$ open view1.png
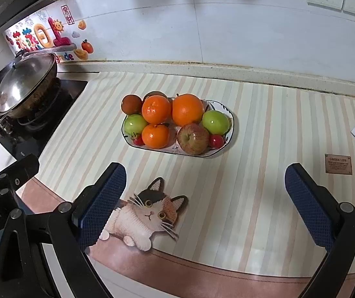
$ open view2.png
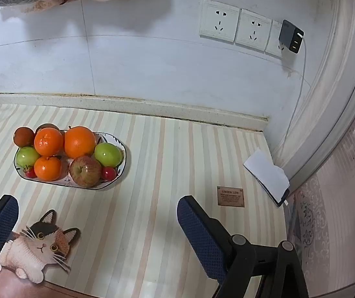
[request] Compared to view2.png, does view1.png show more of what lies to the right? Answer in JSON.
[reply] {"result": "no"}
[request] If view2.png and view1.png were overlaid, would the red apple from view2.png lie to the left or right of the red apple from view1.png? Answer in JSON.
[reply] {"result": "left"}
